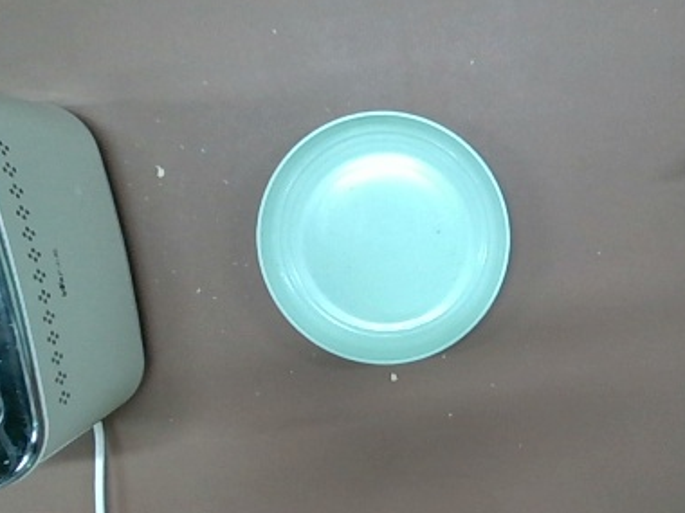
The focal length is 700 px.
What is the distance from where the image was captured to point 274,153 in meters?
0.573

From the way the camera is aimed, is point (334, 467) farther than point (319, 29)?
Yes

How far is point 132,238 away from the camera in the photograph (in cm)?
59.4

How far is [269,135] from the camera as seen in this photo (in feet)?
1.878

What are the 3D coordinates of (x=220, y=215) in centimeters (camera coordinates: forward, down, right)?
(58.4, -3.3, -9.7)

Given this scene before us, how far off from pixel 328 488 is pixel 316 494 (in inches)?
0.48

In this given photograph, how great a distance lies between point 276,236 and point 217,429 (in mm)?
178

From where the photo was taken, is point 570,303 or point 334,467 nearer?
point 570,303

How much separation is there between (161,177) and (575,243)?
0.339 metres

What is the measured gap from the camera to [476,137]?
21.78 inches

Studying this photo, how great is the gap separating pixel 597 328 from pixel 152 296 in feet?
1.216

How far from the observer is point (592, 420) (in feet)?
1.861

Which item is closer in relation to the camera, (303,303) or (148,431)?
(303,303)

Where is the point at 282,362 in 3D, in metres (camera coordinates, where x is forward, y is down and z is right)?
(0.592, 0.090, -0.050)

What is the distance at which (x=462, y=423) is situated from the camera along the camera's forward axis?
0.580 meters

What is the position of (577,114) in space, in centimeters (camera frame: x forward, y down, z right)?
(54.2, -11.3, 18.6)

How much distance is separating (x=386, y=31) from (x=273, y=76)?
0.313 ft

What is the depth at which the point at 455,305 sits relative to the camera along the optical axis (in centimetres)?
55.7

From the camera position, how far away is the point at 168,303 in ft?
1.959

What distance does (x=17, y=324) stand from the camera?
42.6cm

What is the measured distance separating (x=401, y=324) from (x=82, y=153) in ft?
0.899
